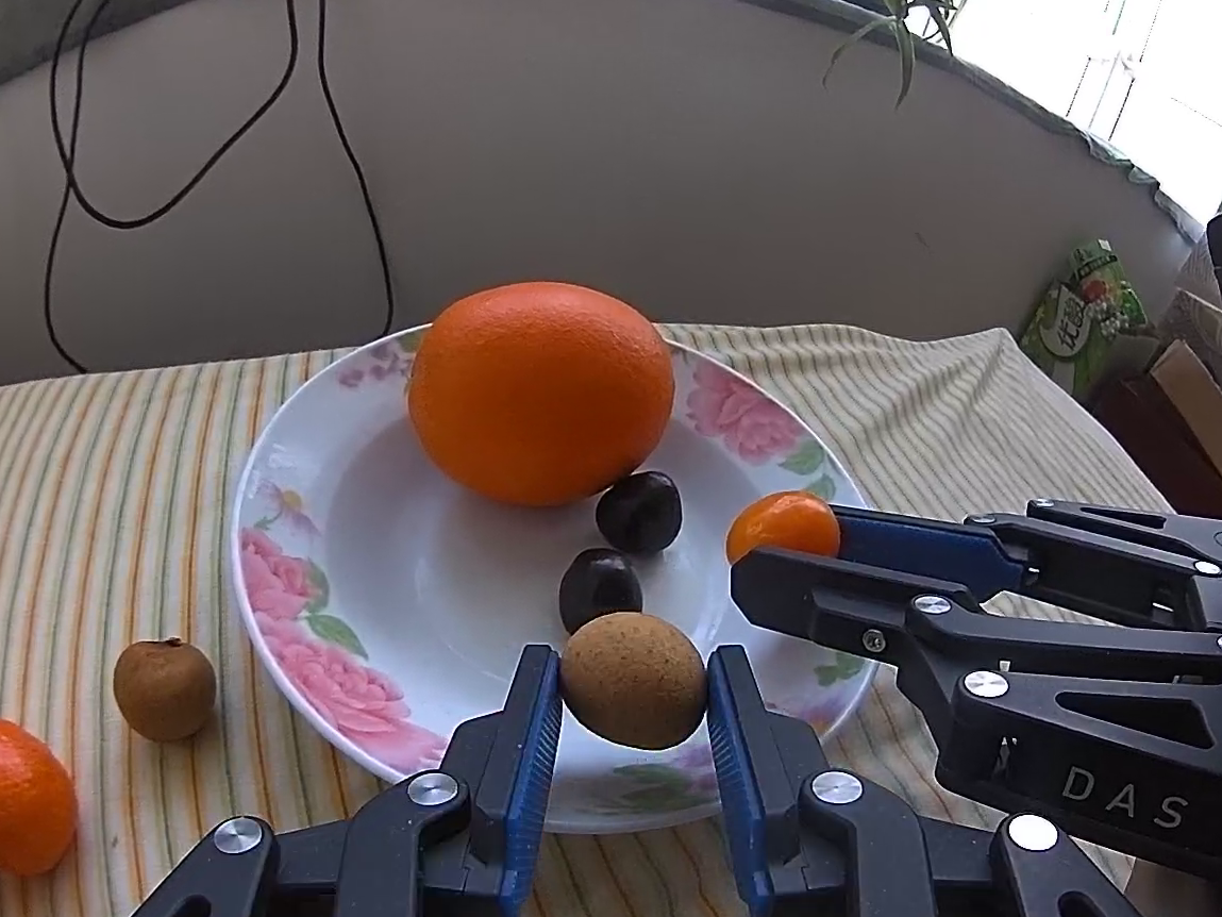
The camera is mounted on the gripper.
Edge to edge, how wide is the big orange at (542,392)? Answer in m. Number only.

0.073

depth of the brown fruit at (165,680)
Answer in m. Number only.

0.115

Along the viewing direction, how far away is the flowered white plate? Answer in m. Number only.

0.160

